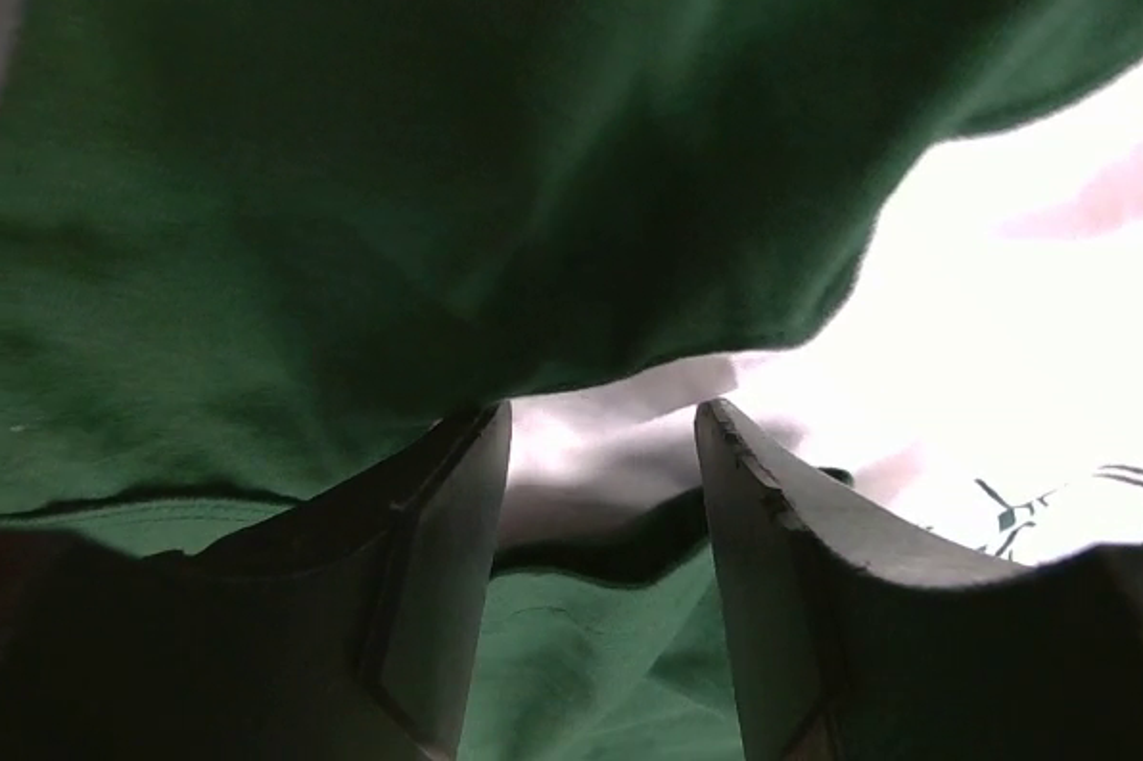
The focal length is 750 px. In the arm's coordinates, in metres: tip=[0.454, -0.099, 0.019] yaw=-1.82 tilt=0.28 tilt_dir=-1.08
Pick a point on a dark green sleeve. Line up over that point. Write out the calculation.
Dark green sleeve: at (388, 133)
Spot straight below the gripper: (597, 404)
Gap right in the image ≈ -0.031 m
Gap up in the image ≈ 0.063 m
Image right, in the arm's axes = (cos(yaw), sin(yaw)) = (cos(-1.82), sin(-1.82)) = (-0.247, -0.969)
Image up, in the arm's axes = (-sin(yaw), cos(yaw)) = (0.969, -0.247)
Move = gap right × image right + gap up × image up = -0.031 × (-0.247, -0.969) + 0.063 × (0.969, -0.247) = (0.069, 0.014) m
Target = tip + move = (0.454, -0.099) + (0.069, 0.014) = (0.523, -0.085) m
Distance to move = √(0.069² + 0.014²) = 0.070 m
Lined up before moving (within 0.02 m)? 0.070 ≥ 0.02, so no
